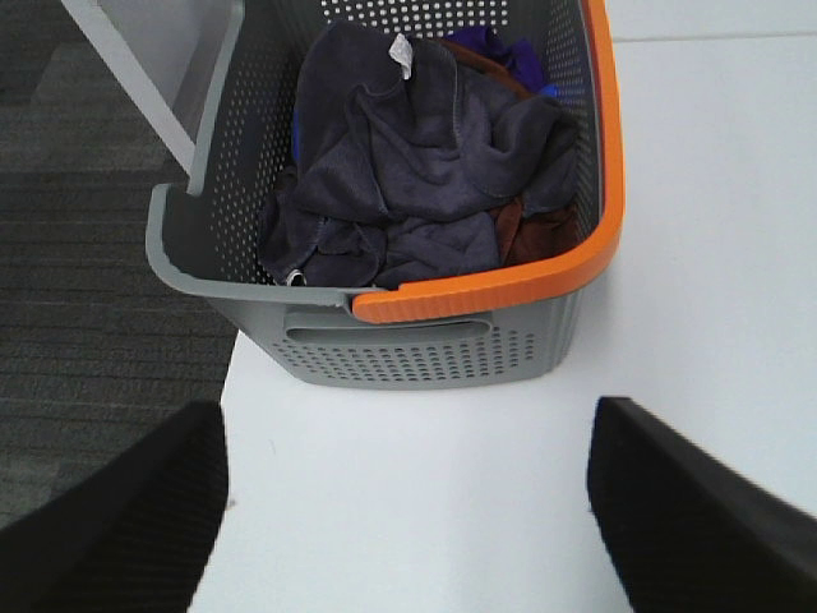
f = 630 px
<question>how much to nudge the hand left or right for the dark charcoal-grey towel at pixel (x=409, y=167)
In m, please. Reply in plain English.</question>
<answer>Just about 0.008 m right.</answer>
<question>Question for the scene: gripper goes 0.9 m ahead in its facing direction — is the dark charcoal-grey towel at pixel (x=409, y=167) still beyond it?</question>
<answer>no</answer>
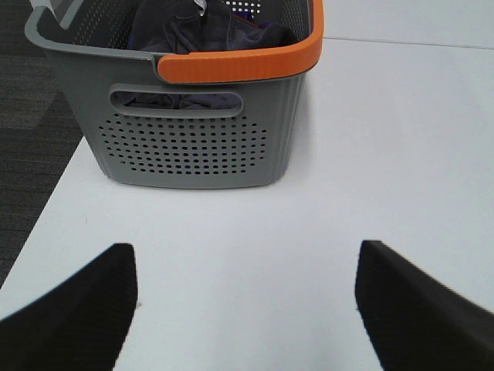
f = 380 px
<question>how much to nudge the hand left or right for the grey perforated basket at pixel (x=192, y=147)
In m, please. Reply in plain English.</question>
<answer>Just about 0.051 m left.</answer>
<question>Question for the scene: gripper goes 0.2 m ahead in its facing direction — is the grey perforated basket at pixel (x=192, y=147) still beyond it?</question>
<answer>yes</answer>
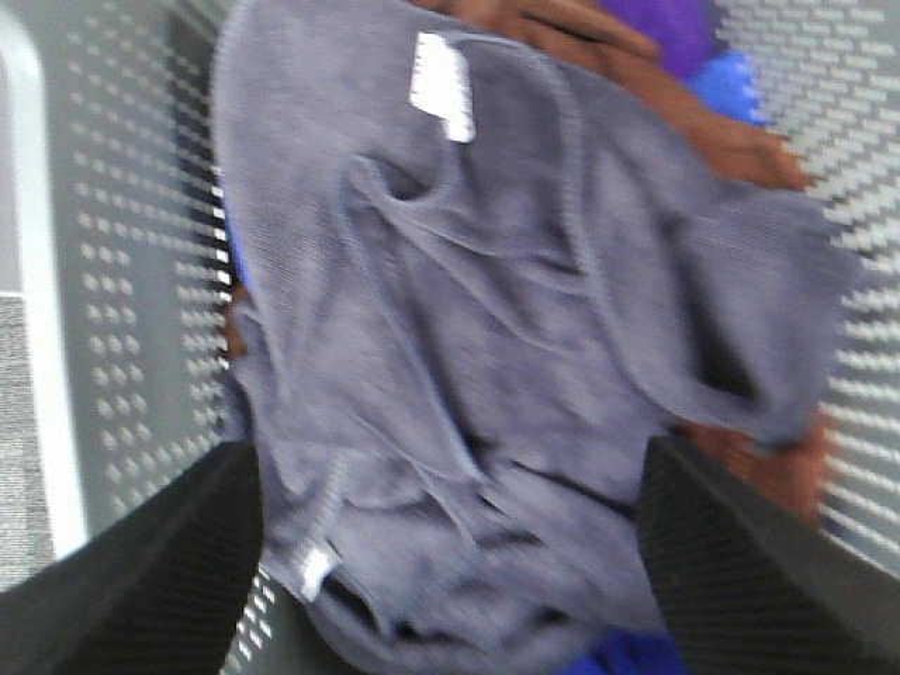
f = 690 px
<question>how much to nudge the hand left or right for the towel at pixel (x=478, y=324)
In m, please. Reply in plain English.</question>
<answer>Just about 0.015 m right.</answer>
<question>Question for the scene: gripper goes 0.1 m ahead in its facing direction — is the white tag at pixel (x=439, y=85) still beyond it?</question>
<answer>yes</answer>
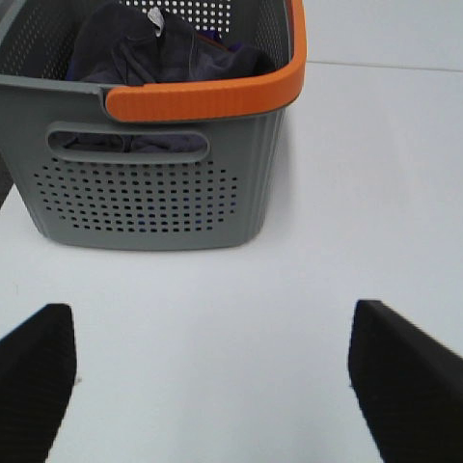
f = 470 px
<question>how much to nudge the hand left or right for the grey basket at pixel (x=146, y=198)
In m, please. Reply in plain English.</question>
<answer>Just about 0.051 m left.</answer>
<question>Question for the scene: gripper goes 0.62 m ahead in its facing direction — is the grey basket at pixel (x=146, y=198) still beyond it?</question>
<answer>no</answer>
